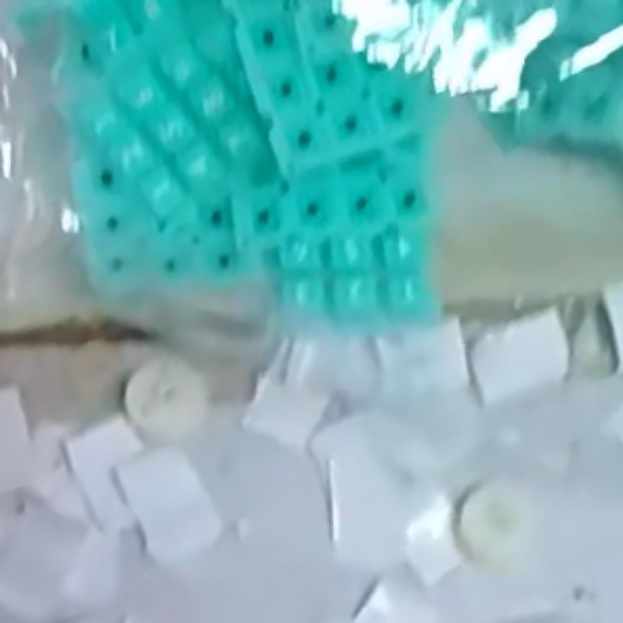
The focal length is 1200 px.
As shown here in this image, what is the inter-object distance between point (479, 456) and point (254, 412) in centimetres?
6.6

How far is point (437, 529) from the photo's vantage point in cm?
33.8

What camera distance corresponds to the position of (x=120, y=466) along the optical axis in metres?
0.342

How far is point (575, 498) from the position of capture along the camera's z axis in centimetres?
34.5

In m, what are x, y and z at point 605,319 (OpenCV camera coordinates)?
(0.088, 0.002, 0.358)

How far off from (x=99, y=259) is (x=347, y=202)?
0.072 meters

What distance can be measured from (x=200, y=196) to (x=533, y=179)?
0.105 metres

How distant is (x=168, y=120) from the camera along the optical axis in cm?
33.1

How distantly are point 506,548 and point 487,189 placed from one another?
0.360 feet

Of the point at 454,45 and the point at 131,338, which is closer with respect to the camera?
the point at 454,45

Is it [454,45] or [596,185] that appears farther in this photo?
[596,185]

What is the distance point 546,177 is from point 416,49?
0.070 meters

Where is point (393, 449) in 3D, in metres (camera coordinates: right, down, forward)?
(0.023, 0.039, 0.343)

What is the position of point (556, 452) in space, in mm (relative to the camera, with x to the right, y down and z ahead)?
(71, 41, 348)

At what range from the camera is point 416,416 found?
346 millimetres

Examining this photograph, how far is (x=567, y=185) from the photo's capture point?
367mm

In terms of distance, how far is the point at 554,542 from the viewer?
34.0cm

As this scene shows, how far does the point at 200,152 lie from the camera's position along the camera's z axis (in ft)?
1.097

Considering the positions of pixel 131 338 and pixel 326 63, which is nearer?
pixel 326 63

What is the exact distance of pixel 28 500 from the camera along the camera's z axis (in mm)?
337

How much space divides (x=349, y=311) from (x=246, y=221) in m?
0.039
